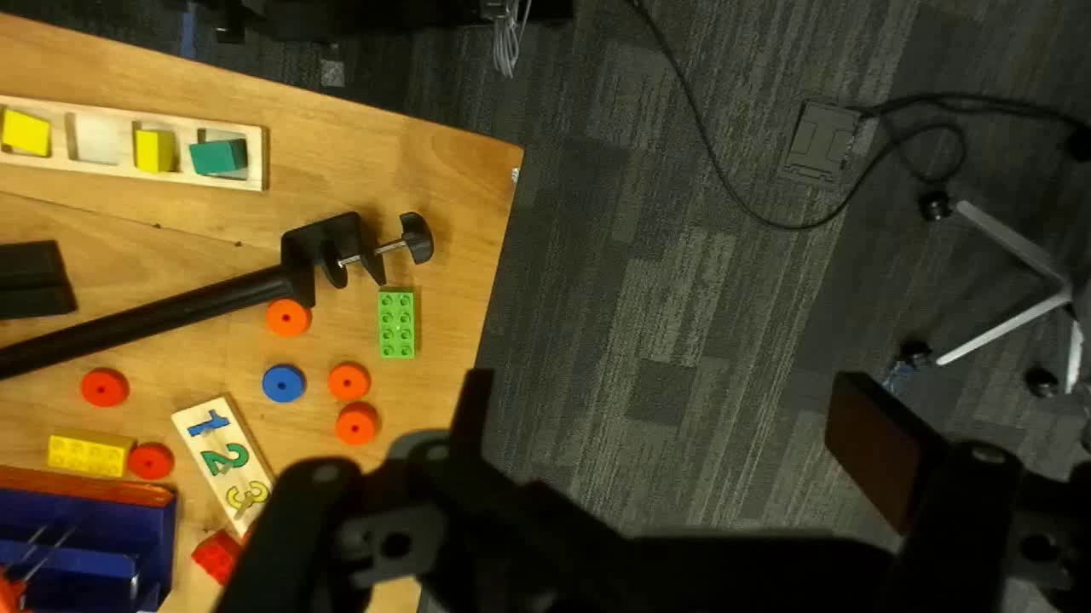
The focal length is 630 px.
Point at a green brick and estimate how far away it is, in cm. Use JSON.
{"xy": [396, 323], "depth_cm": 57.1}
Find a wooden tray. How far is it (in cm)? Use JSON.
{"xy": [94, 141], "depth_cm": 51.4}
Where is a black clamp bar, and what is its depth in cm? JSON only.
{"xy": [171, 314], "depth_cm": 53.2}
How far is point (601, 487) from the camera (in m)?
1.655
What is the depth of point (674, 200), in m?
1.438
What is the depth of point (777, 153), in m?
1.427
